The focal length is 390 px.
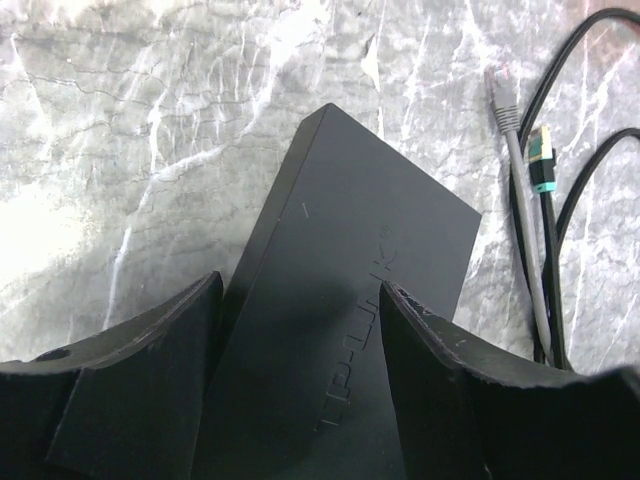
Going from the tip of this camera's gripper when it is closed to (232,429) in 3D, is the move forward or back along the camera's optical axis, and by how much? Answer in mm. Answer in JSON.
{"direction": "back", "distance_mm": 19}

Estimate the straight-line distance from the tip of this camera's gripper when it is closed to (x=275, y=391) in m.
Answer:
0.038

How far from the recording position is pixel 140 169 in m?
0.144

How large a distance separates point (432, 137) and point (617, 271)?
0.700ft

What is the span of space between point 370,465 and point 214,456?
0.066 meters

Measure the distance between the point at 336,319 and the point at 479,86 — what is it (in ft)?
0.585

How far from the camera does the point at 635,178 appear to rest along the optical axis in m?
0.331

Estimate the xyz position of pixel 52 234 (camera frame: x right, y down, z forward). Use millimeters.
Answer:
(-89, -3, 130)

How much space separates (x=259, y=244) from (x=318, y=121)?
0.176ft

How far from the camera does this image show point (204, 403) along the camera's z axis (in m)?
0.125

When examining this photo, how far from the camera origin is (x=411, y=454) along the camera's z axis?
102mm

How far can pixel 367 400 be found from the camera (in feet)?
0.518

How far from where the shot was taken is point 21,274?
12.6 centimetres

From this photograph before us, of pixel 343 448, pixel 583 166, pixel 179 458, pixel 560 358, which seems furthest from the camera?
pixel 583 166

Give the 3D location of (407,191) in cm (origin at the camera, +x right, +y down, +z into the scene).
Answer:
(3.9, -2.2, 17.3)

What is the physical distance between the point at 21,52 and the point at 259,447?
155mm

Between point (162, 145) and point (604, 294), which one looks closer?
point (162, 145)

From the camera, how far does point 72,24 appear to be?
136mm

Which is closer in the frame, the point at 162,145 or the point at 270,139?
the point at 162,145

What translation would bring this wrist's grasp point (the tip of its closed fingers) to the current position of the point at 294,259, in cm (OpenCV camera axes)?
(-0.3, -1.1, -0.6)

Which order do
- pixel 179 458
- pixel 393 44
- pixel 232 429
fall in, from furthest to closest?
pixel 393 44 > pixel 232 429 > pixel 179 458

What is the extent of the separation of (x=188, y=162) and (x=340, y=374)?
0.102 metres

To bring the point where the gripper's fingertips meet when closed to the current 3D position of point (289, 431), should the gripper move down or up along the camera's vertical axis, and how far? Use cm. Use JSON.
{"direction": "down", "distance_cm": 5.0}

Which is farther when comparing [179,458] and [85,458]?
[179,458]

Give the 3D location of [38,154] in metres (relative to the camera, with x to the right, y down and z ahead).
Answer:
(-0.094, -0.029, 0.129)

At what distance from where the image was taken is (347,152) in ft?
0.516

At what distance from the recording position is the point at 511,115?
22.9cm
